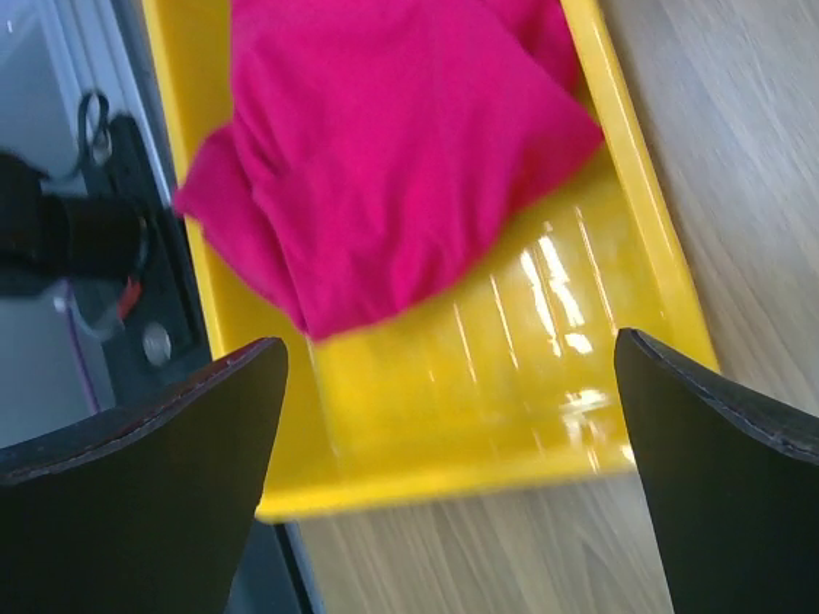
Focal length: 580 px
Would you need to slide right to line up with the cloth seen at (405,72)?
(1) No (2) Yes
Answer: 1
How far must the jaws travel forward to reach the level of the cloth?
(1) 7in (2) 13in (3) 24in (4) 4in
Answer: 1
